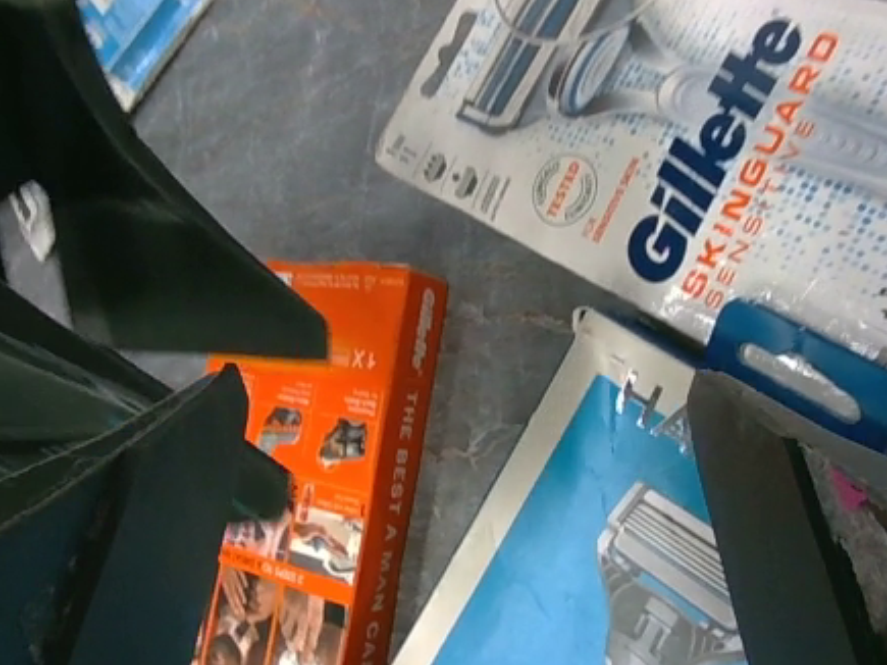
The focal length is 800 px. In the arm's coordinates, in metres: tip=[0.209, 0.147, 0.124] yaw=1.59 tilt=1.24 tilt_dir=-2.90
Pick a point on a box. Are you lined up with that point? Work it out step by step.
Box: pixel (290, 655)
Where the gripper would land if lowered vertically: (631, 432)
Offset right in the picture: about -0.129 m
Offset up in the picture: about -0.065 m
Picture right, in the arm's axes = (cos(yaw), sin(yaw)) = (cos(1.59), sin(1.59)) = (-0.019, 1.000)
Picture up, in the arm's axes = (-sin(yaw), cos(yaw)) = (-1.000, -0.019)
Move = offset right * picture right + offset up * picture up = -0.129 * (-0.019, 1.000) + (-0.065) * (-1.000, -0.019) = (0.067, -0.128) m
Goal = tip + move = (0.209, 0.147) + (0.067, -0.128) = (0.276, 0.019) m
Distance to move = sqrt(0.067^2 + (-0.128)^2) = 0.144 m
Lined up (within 0.02 m)? 0.144 >= 0.02, so no
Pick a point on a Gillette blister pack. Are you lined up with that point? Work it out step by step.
Gillette blister pack: pixel (698, 135)
Where the gripper would land if lowered vertically: (631, 432)
Offset right in the picture: about 0.024 m
Offset up in the picture: about 0.085 m
Picture right, in the arm's axes = (cos(yaw), sin(yaw)) = (cos(1.59), sin(1.59)) = (-0.019, 1.000)
Picture up, in the arm's axes = (-sin(yaw), cos(yaw)) = (-1.000, -0.019)
Move = offset right * picture right + offset up * picture up = 0.024 * (-0.019, 1.000) + 0.085 * (-1.000, -0.019) = (-0.085, 0.022) m
Goal = tip + move = (0.209, 0.147) + (-0.085, 0.022) = (0.124, 0.169) m
Distance to move = sqrt((-0.085)^2 + 0.022^2) = 0.088 m
Lined up (within 0.02 m)? 0.088 >= 0.02, so no
